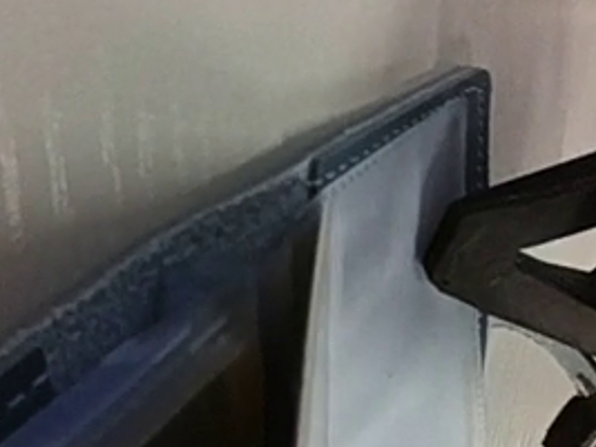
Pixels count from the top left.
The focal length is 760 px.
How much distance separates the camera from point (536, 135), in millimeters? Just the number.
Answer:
177
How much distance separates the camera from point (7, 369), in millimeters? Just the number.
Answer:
62
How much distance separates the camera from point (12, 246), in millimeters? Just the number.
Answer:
62
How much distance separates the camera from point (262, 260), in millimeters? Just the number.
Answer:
86
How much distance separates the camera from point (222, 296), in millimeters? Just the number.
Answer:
80
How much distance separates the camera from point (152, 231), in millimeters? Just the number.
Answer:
76
